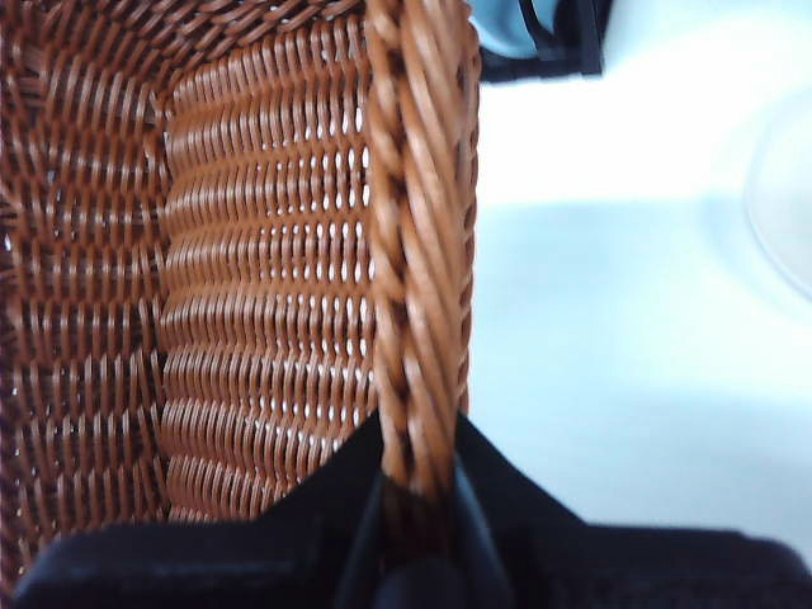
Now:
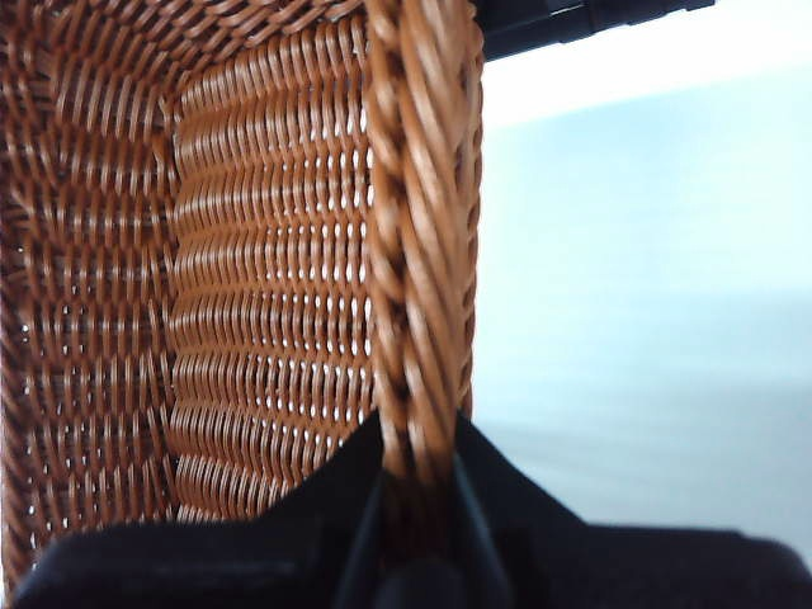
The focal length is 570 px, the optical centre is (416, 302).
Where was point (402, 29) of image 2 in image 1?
moved
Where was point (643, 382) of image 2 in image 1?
[514, 339]
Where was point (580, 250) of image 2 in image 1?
[483, 244]
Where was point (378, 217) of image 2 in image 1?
moved
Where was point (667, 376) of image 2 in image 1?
[531, 335]
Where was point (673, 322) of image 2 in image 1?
[539, 300]
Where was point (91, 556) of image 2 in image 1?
on the gripper
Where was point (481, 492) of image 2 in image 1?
on the gripper
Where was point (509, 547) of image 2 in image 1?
on the gripper
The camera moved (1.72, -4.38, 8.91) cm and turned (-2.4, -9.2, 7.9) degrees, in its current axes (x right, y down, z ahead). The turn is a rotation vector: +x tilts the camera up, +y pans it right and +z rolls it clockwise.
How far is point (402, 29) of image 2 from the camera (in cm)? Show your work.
Match in image 1: it moved, so can't triangulate
Depth: about 9.6 cm
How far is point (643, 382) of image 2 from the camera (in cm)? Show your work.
Match in image 1: (514, 339)
Lens distortion: small
Corrected for the turn = (514, 339) rotated by (2.4, 9.2, -7.9) degrees = (614, 295)
Shift in y = 295 - 382 = -87 px
Pixels from centre = 295 - 302 = -7 px
Depth = (focal length * move down - pixels from centre * move ahead) / shift = (570 * (-4.38) - (-7) * 8.91) / (-87) = (-2496.6 - (-62.37)) / (-87) = -2434.23 / (-87) = 28.0 cm
